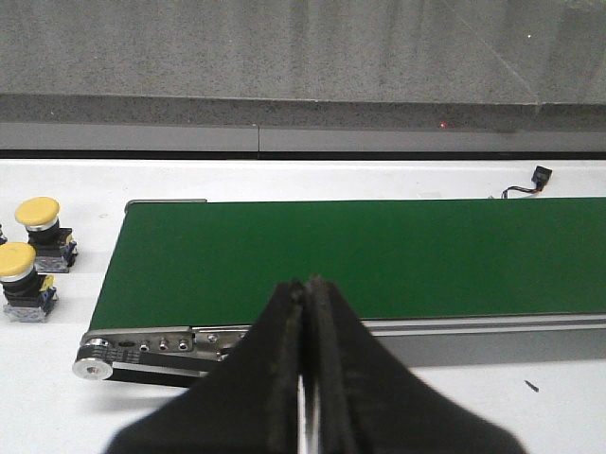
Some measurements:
What is the Euclidean distance from the gripper fingertips to the yellow button at pixel (39,210)? Answer in inches. Just the number.
16.1

